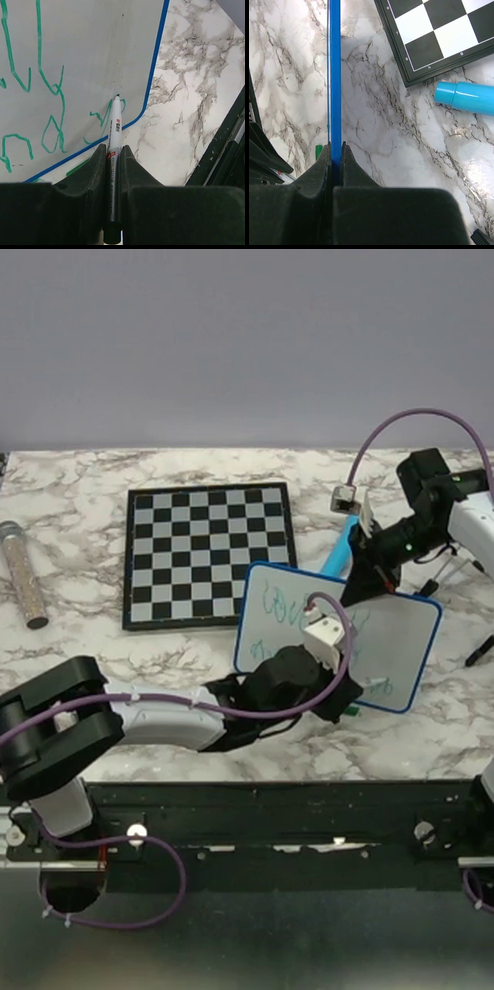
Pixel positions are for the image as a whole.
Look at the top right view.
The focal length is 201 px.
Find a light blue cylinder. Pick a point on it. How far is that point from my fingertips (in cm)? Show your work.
Where the fingertips would meet: pixel (339, 150), depth ≈ 14.9 cm
Light blue cylinder: pixel (476, 99), depth ≈ 21.1 cm
Ahead = object depth - fingertip depth = 21.1 - 14.9 = 6.2 cm
Right of the fingertips ≈ 14.3 cm
Down from the fingertips ≈ -4.5 cm
Total distance = √(ahead² + right² + down²) = √(6.2² + 14.3² + (-4.5)²) = 16.2 cm
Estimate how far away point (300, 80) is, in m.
0.343
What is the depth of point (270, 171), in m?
0.241
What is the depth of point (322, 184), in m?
0.080
